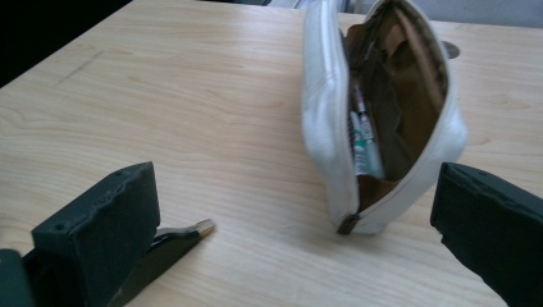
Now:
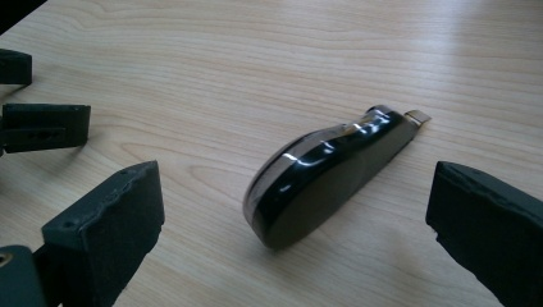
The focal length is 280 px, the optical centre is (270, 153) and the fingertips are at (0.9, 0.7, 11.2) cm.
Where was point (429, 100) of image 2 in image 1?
[223, 210]
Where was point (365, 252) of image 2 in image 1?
out of view
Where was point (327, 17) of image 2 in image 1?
[182, 140]
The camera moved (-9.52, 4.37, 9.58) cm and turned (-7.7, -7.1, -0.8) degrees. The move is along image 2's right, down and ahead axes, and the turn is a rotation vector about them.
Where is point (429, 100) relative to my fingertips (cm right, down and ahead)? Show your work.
In image 1: (223, 210)
Lens distortion: small
Without the rotation = (223, 210) rotated by (7.7, 7.1, 0.8) degrees = (258, 171)
Disparity in x = 258 - 429 = -171 px
Pixels from centre = 258 - 270 = -12 px
Depth = (focal length * move right - pixels from centre * move ahead) / disparity = (280 * (-9.52) - (-12) * 9.58) / (-171) = (-2665.6 - (-114.96)) / (-171) = -2550.64 / (-171) = 14.9 cm
Right of the camera = (x - centre x) * depth / focal length = (429 - 270) * 14.9 / 280 = 8.5 cm
Down from the camera = (y - centre y) * depth / focal length = (100 - 153) * 14.9 / 280 = -2.8 cm
From the fingertips = (right, down, depth) - fingertips = (8.5, -2.8, 14.9) - (0.9, 0.7, 11.2) = (7.6, -3.5, 3.7) cm
Would the fingertips close on that exact spot? no
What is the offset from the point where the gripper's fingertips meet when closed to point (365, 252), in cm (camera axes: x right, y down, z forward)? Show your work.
In image 1: out of view, so can't triangulate
Estimated depth ~ 11.2 cm
Right of the camera = (x - centre x) * depth / focal length = (365 - 270) * 11.2 / 280 = 3.8 cm
Down from the camera = (y - centre y) * depth / focal length = (252 - 153) * 11.2 / 280 = 4.0 cm
From the fingertips = (right, down, depth) - fingertips = (3.8, 4.0, 11.2) - (0.9, 0.7, 11.2) = (2.9, 3.3, 0.0) cm
Would the fingertips close on that exact spot? no
